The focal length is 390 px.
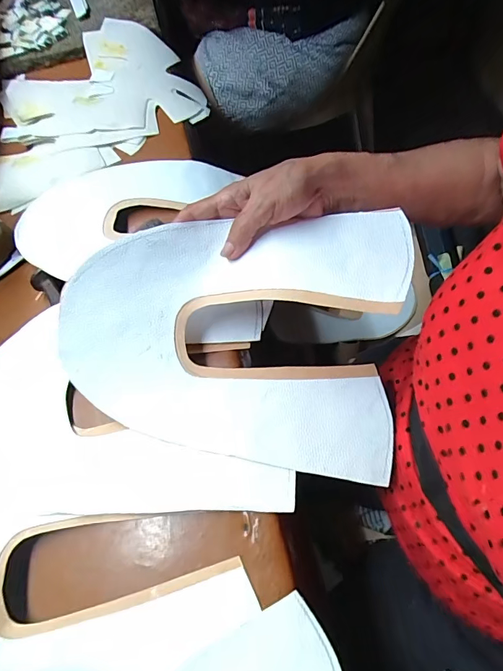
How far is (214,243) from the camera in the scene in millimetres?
342

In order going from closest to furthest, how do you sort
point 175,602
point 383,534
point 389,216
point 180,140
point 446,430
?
point 446,430 < point 175,602 < point 389,216 < point 383,534 < point 180,140

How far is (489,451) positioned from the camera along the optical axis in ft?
0.750

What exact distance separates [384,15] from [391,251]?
23.68 inches

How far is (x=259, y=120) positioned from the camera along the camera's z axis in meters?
0.732

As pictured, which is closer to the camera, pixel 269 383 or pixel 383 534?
pixel 269 383

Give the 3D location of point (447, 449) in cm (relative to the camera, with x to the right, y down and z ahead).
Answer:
(13.0, 7.6, 26.2)

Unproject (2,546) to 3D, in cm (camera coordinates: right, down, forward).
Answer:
(-19.5, 16.6, 31.1)

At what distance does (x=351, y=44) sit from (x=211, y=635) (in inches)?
33.20

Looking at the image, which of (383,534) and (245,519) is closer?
(245,519)

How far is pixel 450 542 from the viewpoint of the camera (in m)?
0.312

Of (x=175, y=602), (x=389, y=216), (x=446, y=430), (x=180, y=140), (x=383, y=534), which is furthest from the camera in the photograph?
(x=180, y=140)

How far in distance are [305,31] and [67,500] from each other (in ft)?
2.519

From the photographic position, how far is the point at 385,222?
329 mm

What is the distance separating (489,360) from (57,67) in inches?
27.95

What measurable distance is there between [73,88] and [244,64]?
290mm

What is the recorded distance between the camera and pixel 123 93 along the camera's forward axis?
0.542m

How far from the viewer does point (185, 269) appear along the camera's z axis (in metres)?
0.342

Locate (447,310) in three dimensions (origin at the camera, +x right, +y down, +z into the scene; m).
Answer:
(0.133, -0.017, 0.267)

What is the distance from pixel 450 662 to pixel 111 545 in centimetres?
31.9

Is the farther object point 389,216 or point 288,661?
point 389,216

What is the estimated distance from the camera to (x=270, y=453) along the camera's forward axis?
0.335 metres

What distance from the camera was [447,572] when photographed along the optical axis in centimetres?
32.1
